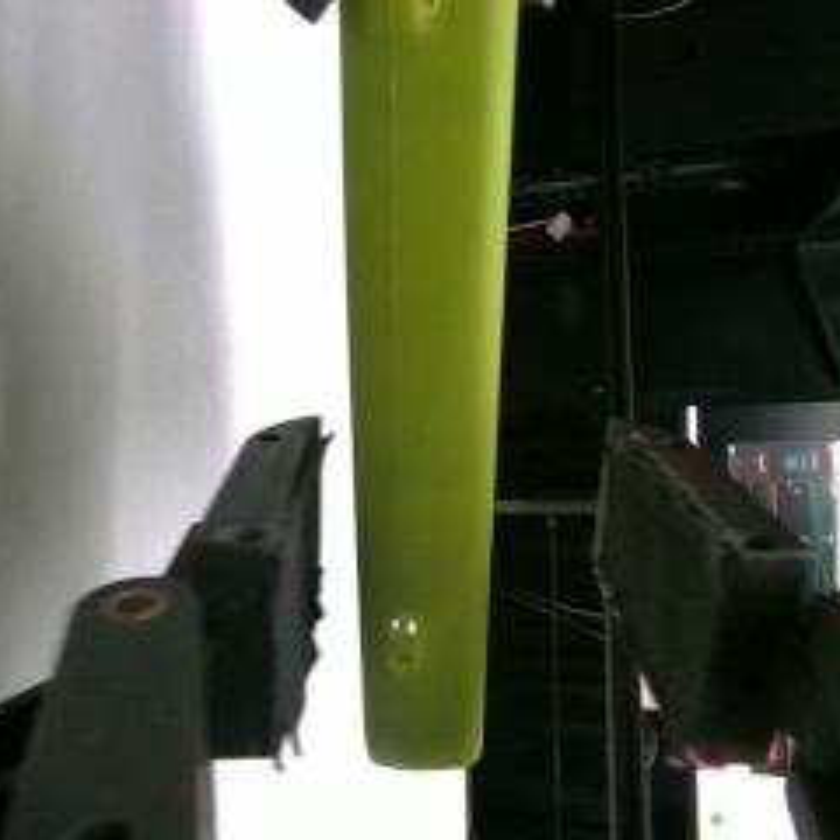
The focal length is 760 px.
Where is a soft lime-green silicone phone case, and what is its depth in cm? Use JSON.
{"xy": [428, 47], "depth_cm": 7.3}
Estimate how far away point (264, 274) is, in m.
0.220
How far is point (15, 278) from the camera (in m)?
0.131
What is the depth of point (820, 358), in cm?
137.2
